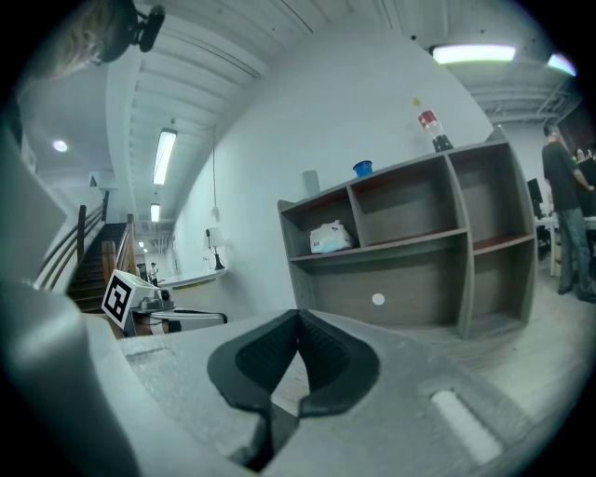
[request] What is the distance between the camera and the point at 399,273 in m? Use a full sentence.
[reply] The distance from the camera to the point at 399,273 is 0.445m.
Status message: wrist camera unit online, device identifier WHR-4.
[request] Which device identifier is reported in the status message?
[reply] WHR-4
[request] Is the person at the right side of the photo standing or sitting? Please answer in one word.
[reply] Standing
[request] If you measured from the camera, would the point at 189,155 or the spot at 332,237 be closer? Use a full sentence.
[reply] Measured from the camera, the closer of the point at 189,155 and the spot at 332,237 is the spot at 332,237.
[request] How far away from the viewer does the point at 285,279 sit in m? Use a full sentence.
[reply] Along the camera's viewing axis, the point at 285,279 is 0.794m out.
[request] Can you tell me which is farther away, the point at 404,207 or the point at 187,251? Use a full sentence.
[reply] Of the point at 404,207 and the point at 187,251, the one farther from the camera is the point at 187,251.
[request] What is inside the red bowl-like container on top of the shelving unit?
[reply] The small bowl-like container on top of the shelving unit is blue, not red, and its contents cannot be seen.
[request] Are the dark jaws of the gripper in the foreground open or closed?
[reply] Closed, with the tips together
